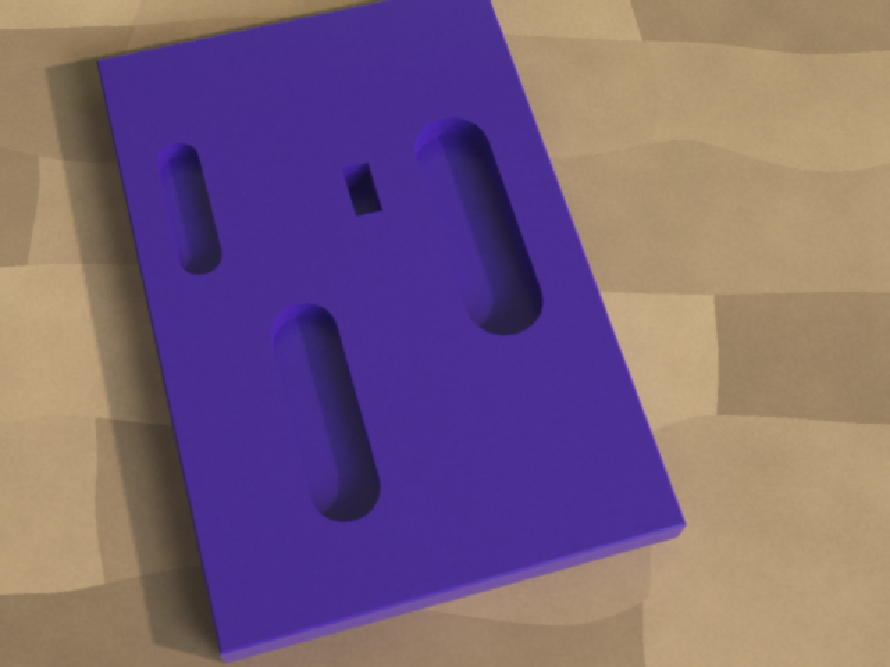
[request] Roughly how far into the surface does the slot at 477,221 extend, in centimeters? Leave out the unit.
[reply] 0.7
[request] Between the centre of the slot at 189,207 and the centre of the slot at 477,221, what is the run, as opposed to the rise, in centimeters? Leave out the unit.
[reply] 6.2
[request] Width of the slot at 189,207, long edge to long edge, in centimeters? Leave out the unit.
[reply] 0.9
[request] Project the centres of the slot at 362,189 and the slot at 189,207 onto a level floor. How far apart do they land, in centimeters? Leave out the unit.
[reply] 3.8
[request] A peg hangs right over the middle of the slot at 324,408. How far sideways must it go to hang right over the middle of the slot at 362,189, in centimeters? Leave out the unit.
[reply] 5.2
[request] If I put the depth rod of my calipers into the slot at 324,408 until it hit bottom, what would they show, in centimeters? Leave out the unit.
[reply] 0.6
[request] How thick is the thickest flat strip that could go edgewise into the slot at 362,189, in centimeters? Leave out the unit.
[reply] 0.6
